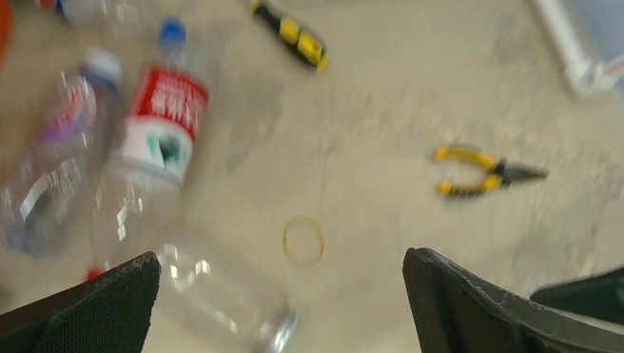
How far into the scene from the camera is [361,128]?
0.457 m

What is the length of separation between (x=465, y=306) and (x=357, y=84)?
0.394m

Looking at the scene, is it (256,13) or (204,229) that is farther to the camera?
(256,13)

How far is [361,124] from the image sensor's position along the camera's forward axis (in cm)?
45.9

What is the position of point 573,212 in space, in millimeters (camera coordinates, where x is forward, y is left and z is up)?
(512, -330, -46)

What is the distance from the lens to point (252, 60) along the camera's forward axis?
442 mm

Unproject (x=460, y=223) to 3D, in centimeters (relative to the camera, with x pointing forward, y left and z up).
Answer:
(46.0, -16.8, -5.3)

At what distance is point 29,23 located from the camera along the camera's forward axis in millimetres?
385

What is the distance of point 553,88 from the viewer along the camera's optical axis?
56.3cm

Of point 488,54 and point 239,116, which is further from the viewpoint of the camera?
point 488,54

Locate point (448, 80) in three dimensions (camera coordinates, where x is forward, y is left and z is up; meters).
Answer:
(0.513, -0.171, 0.120)

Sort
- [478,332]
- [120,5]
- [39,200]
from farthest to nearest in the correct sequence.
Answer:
[120,5], [39,200], [478,332]

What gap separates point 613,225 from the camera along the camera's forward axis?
52.5 cm

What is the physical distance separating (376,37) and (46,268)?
42.0 centimetres

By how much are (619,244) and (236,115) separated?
50.7cm

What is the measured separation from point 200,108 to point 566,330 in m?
0.330

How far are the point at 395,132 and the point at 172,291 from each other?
0.947 feet

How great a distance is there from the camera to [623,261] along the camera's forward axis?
0.515 meters

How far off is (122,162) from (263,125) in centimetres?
15.0

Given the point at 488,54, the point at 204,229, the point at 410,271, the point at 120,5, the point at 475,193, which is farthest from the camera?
the point at 488,54

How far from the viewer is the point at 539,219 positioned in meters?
0.494

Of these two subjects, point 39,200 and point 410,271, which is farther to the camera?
point 39,200

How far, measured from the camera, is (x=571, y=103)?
22.24 inches
